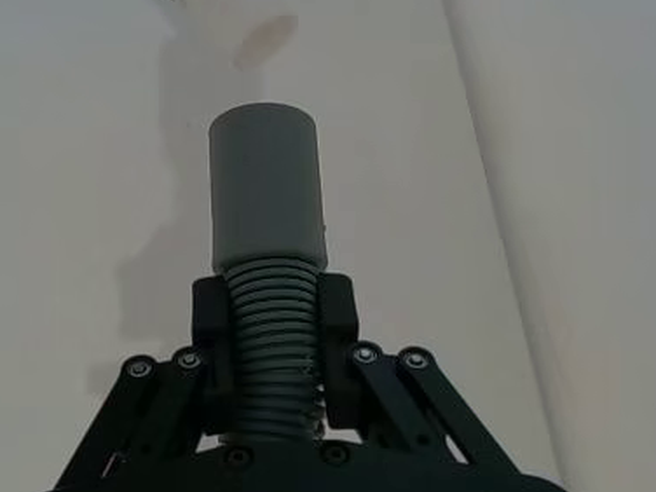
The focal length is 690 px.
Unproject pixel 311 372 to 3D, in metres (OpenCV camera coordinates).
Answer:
(-0.004, 0.027, 0.152)

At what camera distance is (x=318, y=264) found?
165 millimetres

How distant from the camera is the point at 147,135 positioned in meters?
0.28

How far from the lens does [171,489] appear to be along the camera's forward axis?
111 mm

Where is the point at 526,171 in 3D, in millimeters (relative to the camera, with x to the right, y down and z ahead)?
(99, -38, 358)

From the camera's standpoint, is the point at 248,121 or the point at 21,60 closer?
the point at 248,121

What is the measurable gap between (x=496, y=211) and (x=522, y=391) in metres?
0.09

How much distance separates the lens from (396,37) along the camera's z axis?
0.34 m

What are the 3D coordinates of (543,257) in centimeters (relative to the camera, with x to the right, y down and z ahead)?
(10.6, 0.5, 35.5)

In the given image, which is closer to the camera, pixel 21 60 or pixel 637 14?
pixel 21 60

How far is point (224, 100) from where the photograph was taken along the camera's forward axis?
29.4cm

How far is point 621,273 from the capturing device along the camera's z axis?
1.155ft

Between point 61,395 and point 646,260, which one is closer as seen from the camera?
point 61,395

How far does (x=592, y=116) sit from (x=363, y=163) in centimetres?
11.7

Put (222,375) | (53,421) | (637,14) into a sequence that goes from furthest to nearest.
(637,14), (53,421), (222,375)

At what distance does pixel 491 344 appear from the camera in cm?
33.9

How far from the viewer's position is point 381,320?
31.5 cm

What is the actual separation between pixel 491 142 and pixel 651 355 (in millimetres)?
128

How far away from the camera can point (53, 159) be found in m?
0.26

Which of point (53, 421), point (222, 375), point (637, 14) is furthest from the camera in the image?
point (637, 14)

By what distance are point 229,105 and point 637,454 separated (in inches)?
10.37

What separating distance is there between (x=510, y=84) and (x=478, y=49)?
2.4cm
